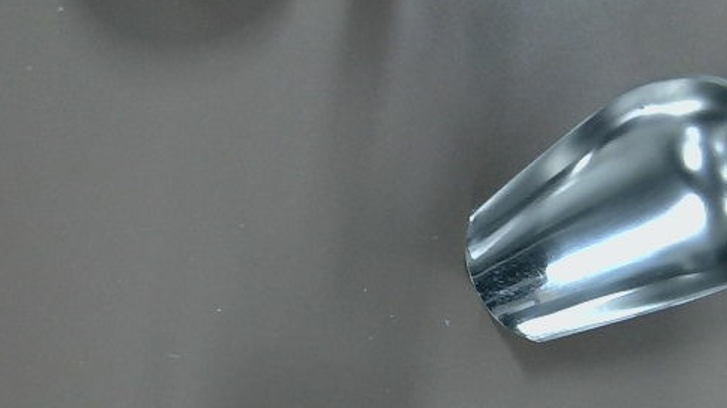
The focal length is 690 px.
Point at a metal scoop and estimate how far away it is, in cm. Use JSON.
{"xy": [666, 198], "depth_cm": 31.8}
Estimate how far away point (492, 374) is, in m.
0.343
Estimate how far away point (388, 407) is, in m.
0.344
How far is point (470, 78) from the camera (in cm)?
35.9
